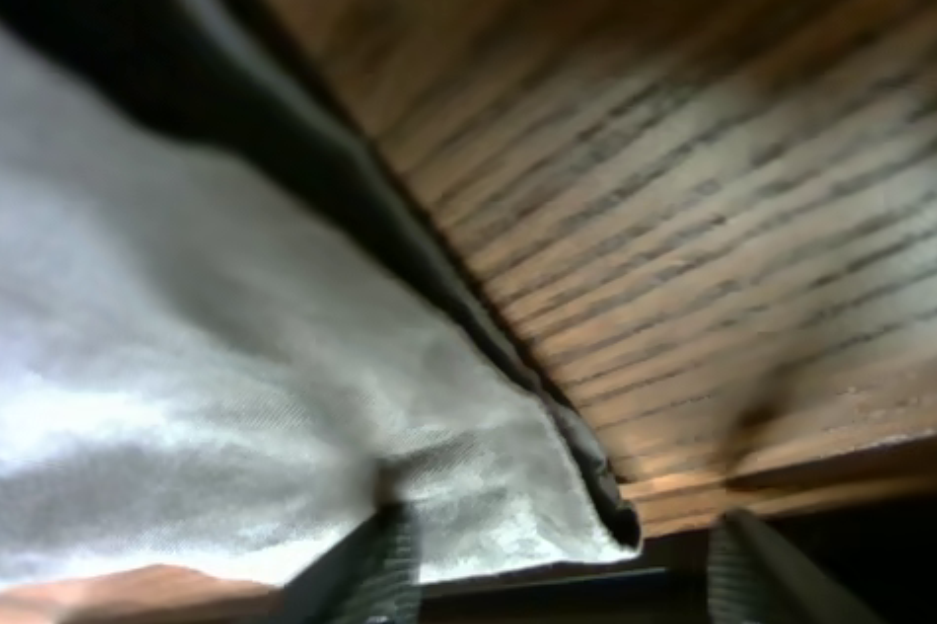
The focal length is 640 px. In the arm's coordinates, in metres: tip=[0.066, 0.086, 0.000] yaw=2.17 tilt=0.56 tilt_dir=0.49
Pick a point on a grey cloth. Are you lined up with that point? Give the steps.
Grey cloth: pixel (202, 378)
Spot straight below the gripper: (561, 527)
Error right in the picture ≈ -0.044 m
Error up in the picture ≈ 0.030 m
Picture right, in the arm's axes = (cos(yaw), sin(yaw)) = (cos(2.17), sin(2.17)) = (-0.564, 0.826)
Picture up, in the arm's axes = (-sin(yaw), cos(yaw)) = (-0.826, -0.564)
Move = error right × picture right + error up × picture up = -0.044 × (-0.564, 0.826) + 0.030 × (-0.826, -0.564) = (0.000, -0.053) m
Goal = tip + move = (0.066, 0.086) + (0.000, -0.053) = (0.066, 0.033) m
Length of the move = √(0.000² + (-0.053)²) = 0.053 m
Lined up (within 0.02 m)? 0.053 ≥ 0.02, so no
